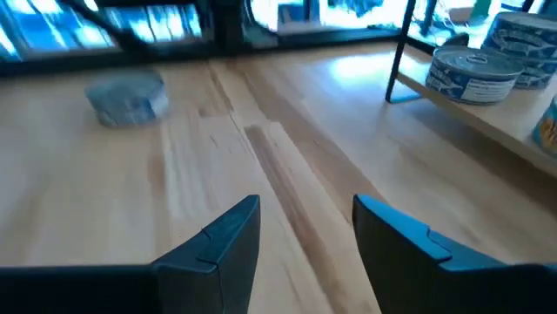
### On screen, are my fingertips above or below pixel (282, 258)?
above

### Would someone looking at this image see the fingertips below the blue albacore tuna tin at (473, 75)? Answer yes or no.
yes

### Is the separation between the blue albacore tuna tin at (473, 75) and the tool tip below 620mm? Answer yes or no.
yes

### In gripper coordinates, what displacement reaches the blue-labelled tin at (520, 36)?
240mm right, 72mm up and 229mm forward

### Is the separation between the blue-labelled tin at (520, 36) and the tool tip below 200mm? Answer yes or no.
no

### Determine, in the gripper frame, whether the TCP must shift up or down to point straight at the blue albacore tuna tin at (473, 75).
up

